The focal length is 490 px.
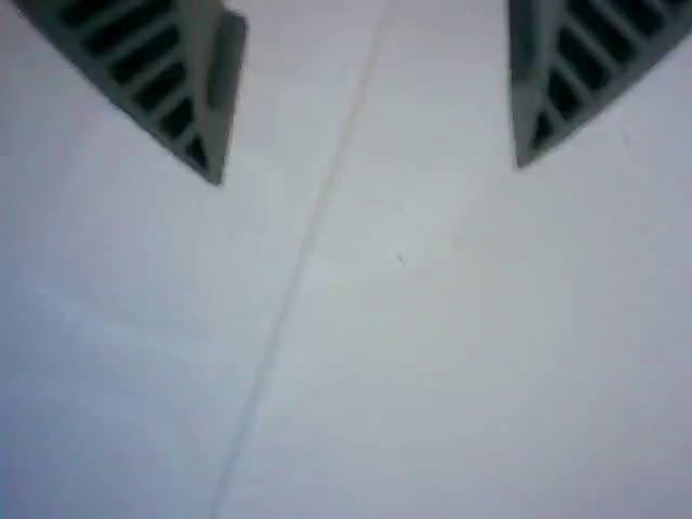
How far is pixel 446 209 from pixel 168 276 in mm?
154

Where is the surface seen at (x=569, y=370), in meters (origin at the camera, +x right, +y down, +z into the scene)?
(0.120, 0.059, 0.263)

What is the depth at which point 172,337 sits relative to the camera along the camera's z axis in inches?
10.36

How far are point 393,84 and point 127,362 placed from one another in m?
0.206

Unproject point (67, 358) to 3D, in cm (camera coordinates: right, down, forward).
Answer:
(-14.9, 5.3, 26.3)

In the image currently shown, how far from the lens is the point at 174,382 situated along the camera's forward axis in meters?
0.263

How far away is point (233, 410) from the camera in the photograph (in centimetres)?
26.3

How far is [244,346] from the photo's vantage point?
263 millimetres

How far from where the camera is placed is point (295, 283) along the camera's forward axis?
0.863ft

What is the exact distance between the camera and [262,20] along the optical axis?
0.859ft

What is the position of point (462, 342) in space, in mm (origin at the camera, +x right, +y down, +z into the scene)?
(63, 44, 263)

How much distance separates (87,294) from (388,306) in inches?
6.38

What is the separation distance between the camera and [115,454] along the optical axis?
0.864ft

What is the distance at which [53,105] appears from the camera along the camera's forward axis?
263 millimetres

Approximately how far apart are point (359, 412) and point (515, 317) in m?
0.098

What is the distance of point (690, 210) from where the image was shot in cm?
26.1

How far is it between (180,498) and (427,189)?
21.3cm

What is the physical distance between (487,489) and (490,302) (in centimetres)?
10.0
